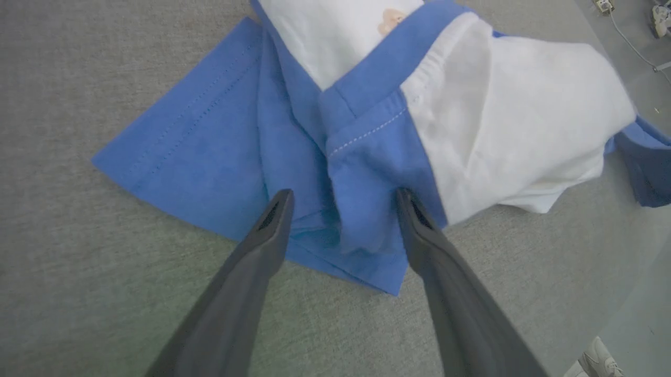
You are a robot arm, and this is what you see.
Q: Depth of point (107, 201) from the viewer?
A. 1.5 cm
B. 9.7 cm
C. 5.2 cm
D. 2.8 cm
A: B. 9.7 cm
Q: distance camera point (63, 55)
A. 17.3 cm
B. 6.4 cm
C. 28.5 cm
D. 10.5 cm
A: D. 10.5 cm
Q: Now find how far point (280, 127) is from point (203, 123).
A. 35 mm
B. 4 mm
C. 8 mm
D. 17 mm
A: A. 35 mm
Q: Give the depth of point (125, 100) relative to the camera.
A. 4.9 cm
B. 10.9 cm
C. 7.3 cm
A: B. 10.9 cm
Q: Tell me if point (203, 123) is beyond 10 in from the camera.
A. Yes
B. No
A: B. No
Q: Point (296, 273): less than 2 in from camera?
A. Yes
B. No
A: B. No
